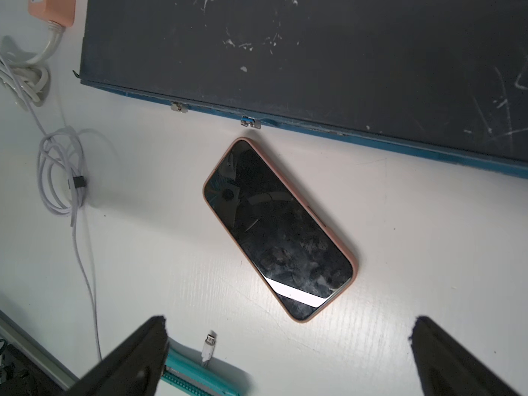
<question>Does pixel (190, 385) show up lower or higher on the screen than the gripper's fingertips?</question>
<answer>Lower.</answer>
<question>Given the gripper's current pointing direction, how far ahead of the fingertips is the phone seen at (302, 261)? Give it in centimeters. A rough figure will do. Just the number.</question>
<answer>10</answer>
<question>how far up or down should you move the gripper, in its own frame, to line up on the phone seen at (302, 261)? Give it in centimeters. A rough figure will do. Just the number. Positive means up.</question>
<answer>-6</answer>
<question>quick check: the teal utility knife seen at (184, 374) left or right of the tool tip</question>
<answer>left</answer>
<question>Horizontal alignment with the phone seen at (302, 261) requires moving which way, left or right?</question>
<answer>right</answer>
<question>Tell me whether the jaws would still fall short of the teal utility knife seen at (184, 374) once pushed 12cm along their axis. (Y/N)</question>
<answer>N.</answer>
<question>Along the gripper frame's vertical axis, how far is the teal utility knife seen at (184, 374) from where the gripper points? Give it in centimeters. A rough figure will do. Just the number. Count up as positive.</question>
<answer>-19</answer>
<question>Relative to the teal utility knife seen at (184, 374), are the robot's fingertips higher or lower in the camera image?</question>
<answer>Higher.</answer>
